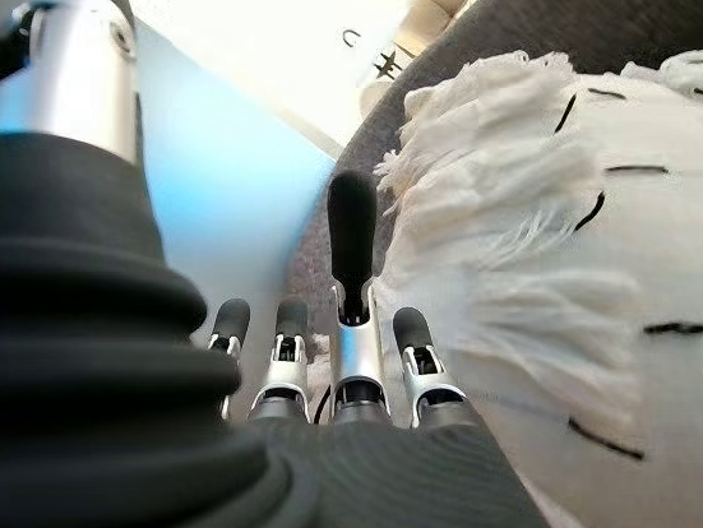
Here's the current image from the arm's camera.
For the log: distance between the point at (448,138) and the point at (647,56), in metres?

Around 0.358 metres

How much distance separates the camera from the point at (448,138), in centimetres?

Around 27.0 centimetres

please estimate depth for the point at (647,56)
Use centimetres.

Around 47.1 centimetres

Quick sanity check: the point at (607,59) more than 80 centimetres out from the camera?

Nope

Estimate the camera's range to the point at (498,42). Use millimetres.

Around 501 millimetres

